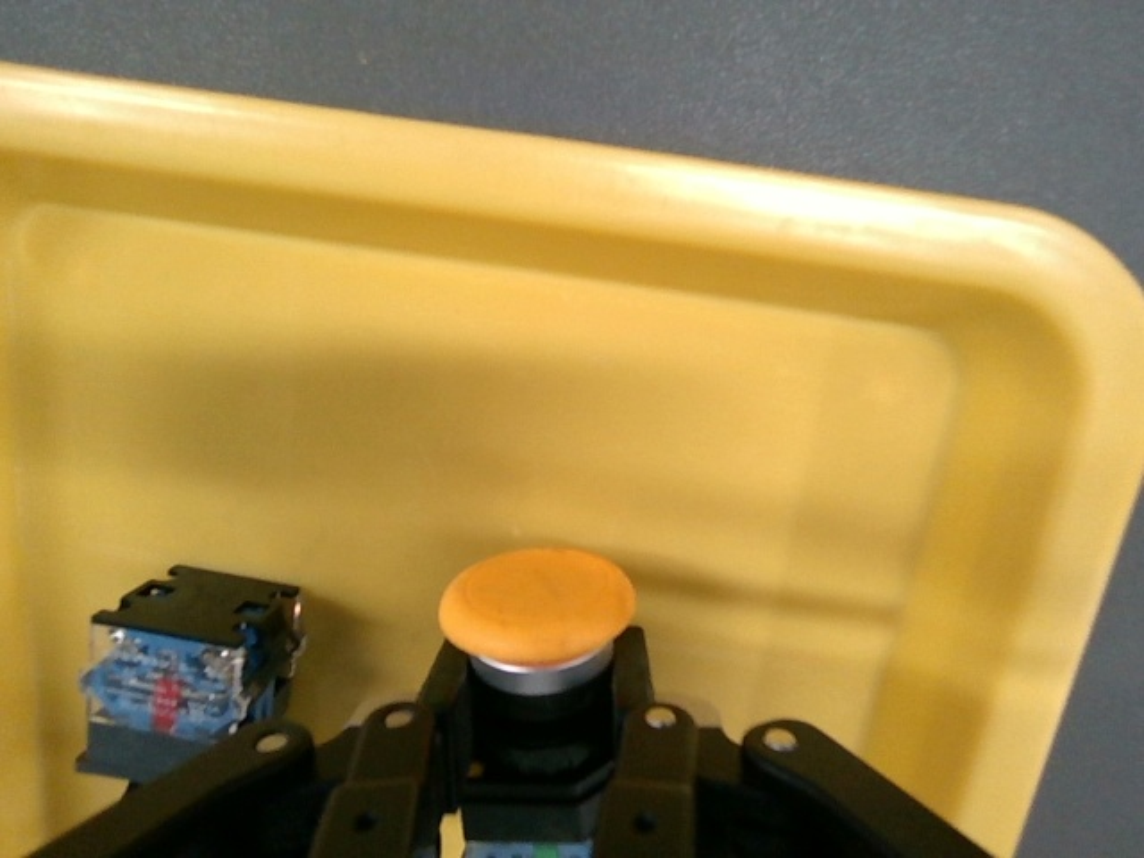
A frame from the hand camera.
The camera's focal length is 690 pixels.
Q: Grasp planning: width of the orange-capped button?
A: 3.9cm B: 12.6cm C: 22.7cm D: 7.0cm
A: A
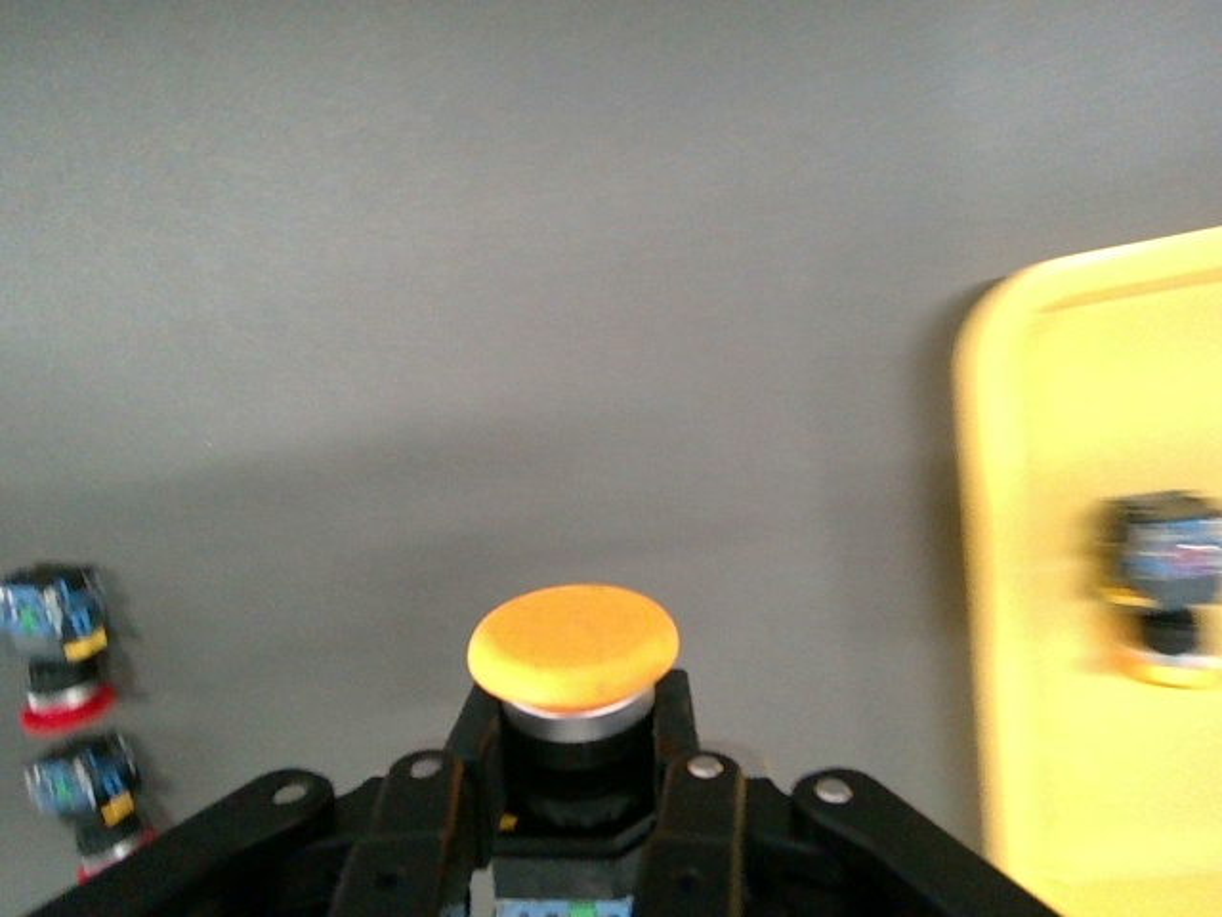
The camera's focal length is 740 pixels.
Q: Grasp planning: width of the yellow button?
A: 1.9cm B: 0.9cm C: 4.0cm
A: C
